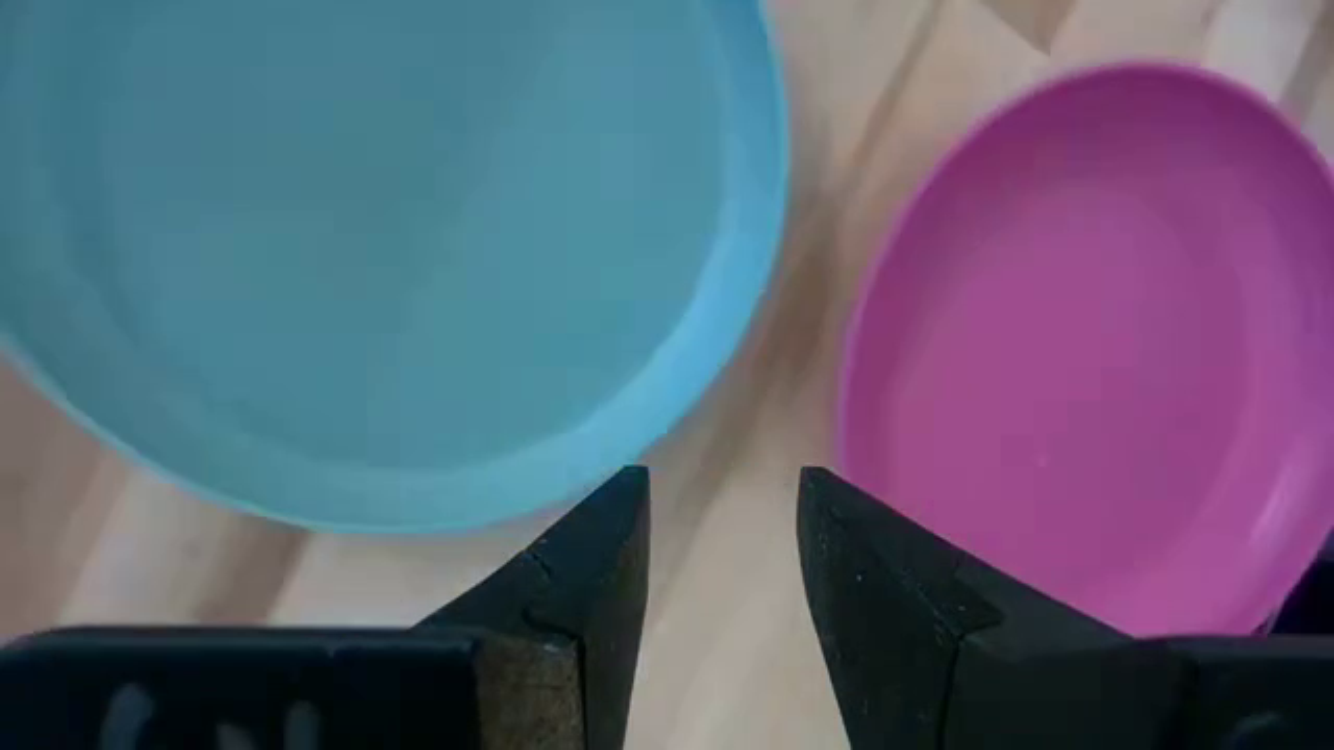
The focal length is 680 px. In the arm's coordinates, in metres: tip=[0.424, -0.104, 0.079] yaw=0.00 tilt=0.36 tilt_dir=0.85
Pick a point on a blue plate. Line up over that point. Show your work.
Blue plate: at (390, 221)
Going straight down, the gripper lands at: (645, 431)
Gap right in the image ~ -0.064 m
Gap up in the image ~ 0.055 m
Image right, in the arm's axes = (cos(yaw), sin(yaw)) = (cos(0.00), sin(0.00)) = (1.000, 0.000)
Image up, in the arm's axes = (-sin(yaw), cos(yaw)) = (0.000, 1.000)
Move = gap right * image right + gap up * image up = -0.064 * (1.000, 0.000) + 0.055 * (0.000, 1.000) = (-0.064, 0.055) m
Target = tip + move = (0.424, -0.104) + (-0.064, 0.055) = (0.360, -0.049) m
Distance to move = sqrt((-0.064)**2 + 0.055**2) = 0.084 m
Already lined up (within 0.02 m)? 0.084 >= 0.02, so no
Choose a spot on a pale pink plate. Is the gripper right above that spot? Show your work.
Pale pink plate: at (1087, 419)
Going straight down, the gripper lands at: (645, 431)
Gap right in the image ~ 0.157 m
Gap up in the image ~ -0.005 m
Image right, in the arm's axes = (cos(yaw), sin(yaw)) = (cos(0.00), sin(0.00)) = (1.000, 0.000)
Image up, in the arm's axes = (-sin(yaw), cos(yaw)) = (0.000, 1.000)
Move = gap right * image right + gap up * image up = 0.157 * (1.000, 0.000) + (-0.005) * (0.000, 1.000) = (0.157, -0.005) m
Target = tip + move = (0.424, -0.104) + (0.157, -0.005) = (0.581, -0.109) m
Distance to move = sqrt(0.157**2 + (-0.005)**2) = 0.157 m
Lined up (within 0.02 m)? 0.157 >= 0.02, so no
